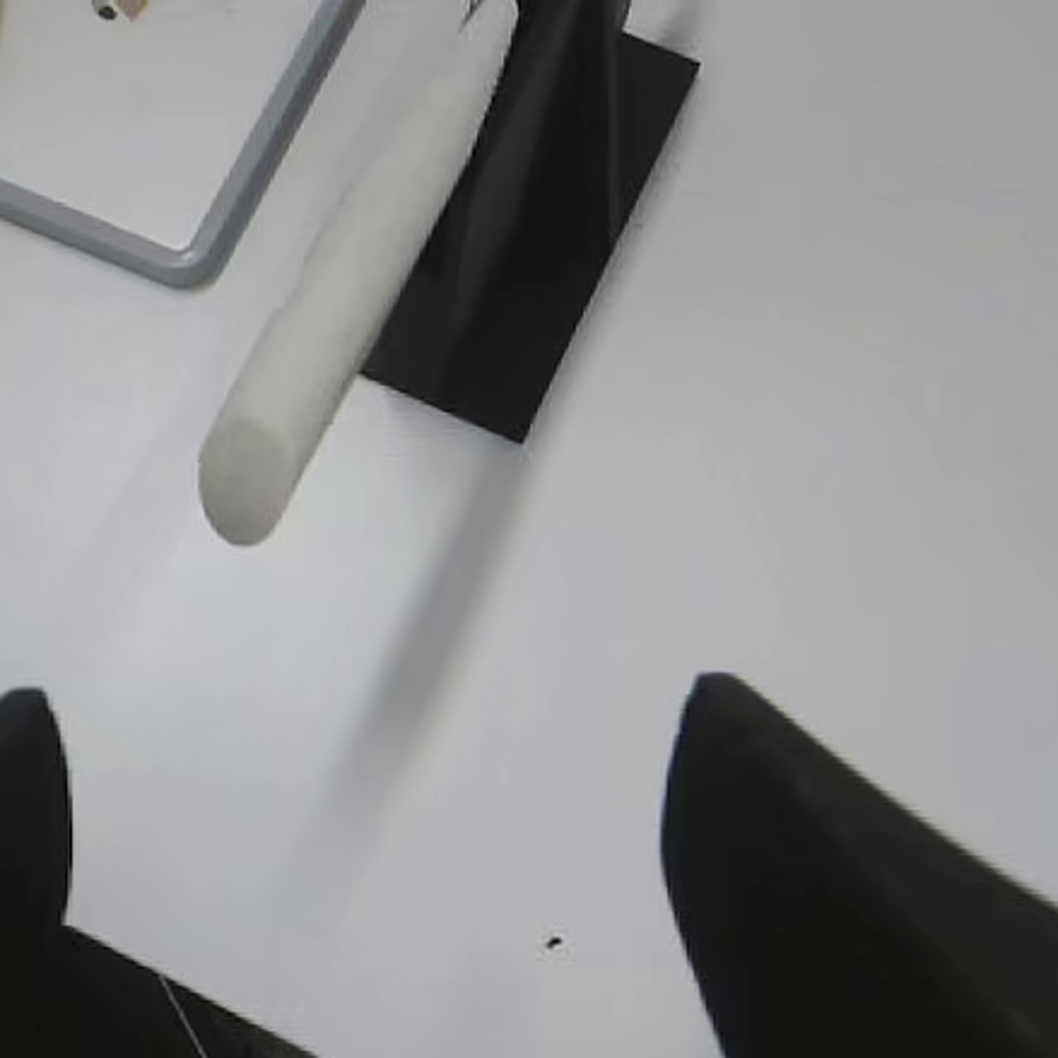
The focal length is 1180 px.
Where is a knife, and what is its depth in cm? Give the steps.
Position in the image: (345, 300)
Edge pixels: (317, 243), (402, 288)
Size in pixels = sqrt((402 - 317)^2 + (288 - 243)^2) = 96 px
Physical size ≈ 1.8 cm
Depth = focal length * physical size / size in pixels = 1180 * 1.8 / 96 = 22.1 cm
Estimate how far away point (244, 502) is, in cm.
23.2
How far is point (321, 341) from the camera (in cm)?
21.7
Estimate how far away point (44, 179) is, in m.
0.387
